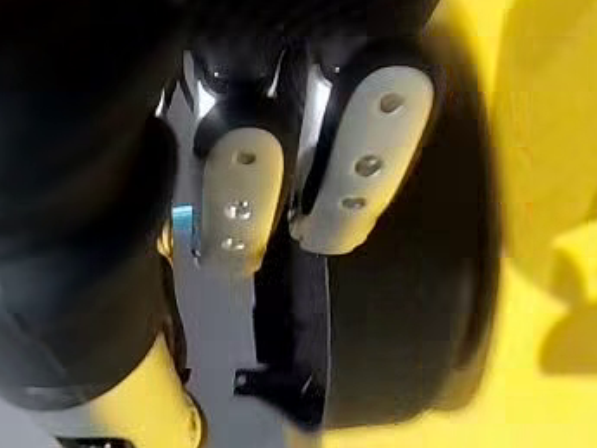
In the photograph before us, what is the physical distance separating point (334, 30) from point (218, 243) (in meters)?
0.053

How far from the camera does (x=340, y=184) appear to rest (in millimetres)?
118

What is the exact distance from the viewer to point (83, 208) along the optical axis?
0.220 ft

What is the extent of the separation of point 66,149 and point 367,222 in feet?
0.272

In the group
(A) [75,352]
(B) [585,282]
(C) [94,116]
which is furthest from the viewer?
(B) [585,282]

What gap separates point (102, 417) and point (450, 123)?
218 mm

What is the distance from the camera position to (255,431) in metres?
0.745

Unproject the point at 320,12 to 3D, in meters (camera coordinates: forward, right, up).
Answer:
(0.087, 0.003, 0.031)

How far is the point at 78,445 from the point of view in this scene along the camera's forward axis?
0.113 metres

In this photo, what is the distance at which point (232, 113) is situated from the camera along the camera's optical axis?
98mm

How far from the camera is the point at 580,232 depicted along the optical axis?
0.756 feet

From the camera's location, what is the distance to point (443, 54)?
0.974ft

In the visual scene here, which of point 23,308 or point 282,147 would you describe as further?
point 282,147

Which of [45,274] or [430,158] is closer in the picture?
[45,274]

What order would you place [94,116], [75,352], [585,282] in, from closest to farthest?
[94,116], [75,352], [585,282]

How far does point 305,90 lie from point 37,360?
0.225 ft

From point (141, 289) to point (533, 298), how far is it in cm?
20.4

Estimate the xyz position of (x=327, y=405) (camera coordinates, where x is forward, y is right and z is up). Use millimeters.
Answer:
(257, 15, -90)

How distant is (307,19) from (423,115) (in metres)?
0.031

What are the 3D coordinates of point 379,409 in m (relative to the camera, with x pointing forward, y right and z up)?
(0.265, 0.041, -0.093)

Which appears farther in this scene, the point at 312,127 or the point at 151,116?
the point at 312,127

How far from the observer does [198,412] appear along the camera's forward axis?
14.8cm

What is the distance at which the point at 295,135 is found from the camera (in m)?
0.107
